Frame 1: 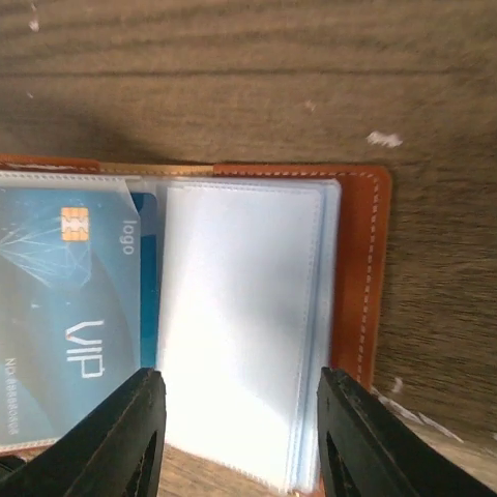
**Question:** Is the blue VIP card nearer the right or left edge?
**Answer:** Left

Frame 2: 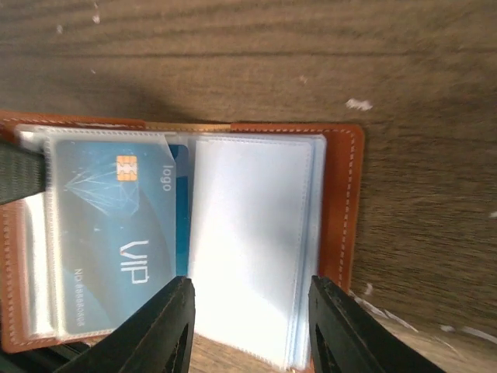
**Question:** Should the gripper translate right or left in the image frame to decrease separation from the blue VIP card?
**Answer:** Left

